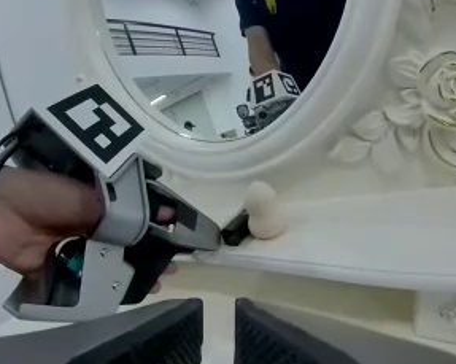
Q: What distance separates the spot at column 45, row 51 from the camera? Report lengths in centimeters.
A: 51.4 centimeters
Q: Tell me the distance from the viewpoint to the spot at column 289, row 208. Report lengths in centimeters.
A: 29.8 centimeters
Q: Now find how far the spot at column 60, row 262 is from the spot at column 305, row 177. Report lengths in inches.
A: 10.3 inches
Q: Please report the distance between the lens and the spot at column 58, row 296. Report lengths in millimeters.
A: 116 millimeters
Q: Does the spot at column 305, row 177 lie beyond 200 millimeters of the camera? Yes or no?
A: yes
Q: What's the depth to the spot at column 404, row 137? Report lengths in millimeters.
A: 208 millimeters
